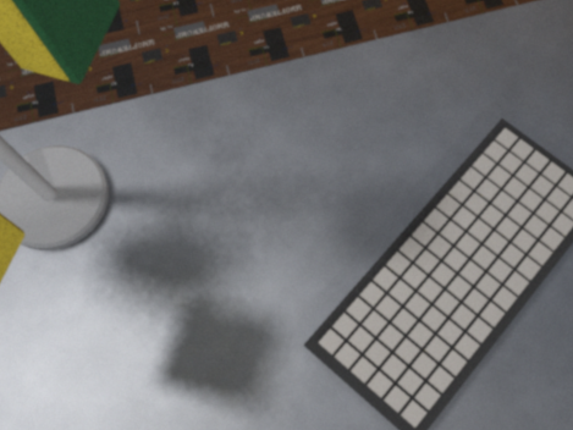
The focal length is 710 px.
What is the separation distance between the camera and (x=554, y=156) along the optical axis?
0.683m

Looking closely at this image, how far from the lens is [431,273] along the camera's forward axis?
25.75 inches

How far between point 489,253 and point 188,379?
29.8 cm

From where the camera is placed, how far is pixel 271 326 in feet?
2.178

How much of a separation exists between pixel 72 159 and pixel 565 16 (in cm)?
54.0

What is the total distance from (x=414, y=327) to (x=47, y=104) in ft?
4.543

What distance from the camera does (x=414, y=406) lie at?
61.4 cm

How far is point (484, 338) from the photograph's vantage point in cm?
62.7

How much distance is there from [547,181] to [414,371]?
227 mm

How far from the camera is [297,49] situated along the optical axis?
5.843 ft

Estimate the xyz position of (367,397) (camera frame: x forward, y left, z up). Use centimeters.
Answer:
(62.2, -7.1, -15.9)

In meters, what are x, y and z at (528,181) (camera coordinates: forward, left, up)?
(0.673, -0.235, 0.032)

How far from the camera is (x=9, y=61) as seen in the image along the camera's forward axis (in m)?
1.826

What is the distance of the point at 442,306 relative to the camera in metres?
0.640

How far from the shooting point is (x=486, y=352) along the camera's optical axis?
627 millimetres

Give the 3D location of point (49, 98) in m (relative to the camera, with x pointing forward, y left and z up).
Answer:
(1.783, 0.571, 0.284)
